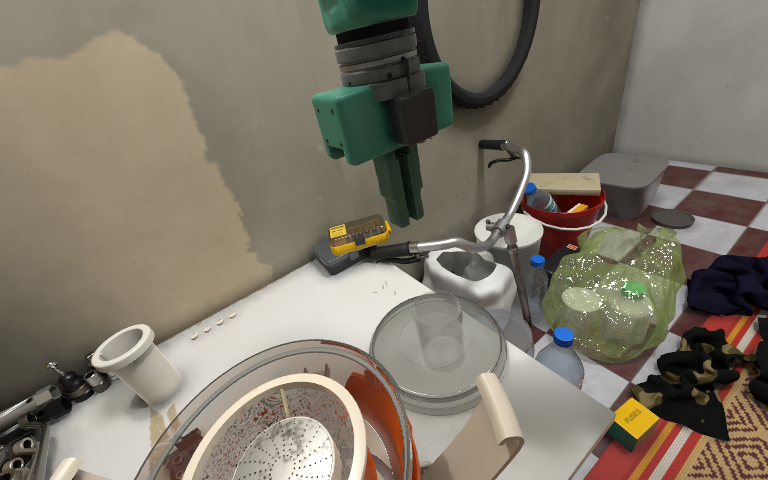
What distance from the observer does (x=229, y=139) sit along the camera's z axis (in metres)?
0.581

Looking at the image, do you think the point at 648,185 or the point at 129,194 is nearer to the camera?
the point at 129,194

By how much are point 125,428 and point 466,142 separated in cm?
100.0

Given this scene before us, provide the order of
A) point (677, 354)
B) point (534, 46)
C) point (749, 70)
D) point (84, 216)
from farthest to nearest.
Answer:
1. point (749, 70)
2. point (534, 46)
3. point (677, 354)
4. point (84, 216)

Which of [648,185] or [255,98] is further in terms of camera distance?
[648,185]

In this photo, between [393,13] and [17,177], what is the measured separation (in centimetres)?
56.8

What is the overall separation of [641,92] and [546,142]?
758 millimetres

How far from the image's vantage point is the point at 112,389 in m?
0.555

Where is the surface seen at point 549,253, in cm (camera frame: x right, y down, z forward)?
(61.1, 5.0, 118.5)

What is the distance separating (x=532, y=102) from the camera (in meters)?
1.143

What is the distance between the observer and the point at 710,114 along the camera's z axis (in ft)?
4.684

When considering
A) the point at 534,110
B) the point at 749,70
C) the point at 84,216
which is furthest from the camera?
the point at 749,70

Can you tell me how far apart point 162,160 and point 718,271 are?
1416mm

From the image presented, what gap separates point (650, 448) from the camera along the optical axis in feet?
2.166

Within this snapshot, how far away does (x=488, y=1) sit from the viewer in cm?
85.8

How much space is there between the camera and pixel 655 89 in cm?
153.9

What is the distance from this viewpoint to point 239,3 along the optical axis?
52.2 cm

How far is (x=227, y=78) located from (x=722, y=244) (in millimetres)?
1539

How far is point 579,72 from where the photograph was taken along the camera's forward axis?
4.237 ft

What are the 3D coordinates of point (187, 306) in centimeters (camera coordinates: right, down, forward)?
(-39.1, 13.2, 63.9)

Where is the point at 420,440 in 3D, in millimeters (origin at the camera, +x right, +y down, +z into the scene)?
(44, 243, 389)

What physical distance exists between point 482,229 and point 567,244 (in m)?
0.289

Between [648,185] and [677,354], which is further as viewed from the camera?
[648,185]
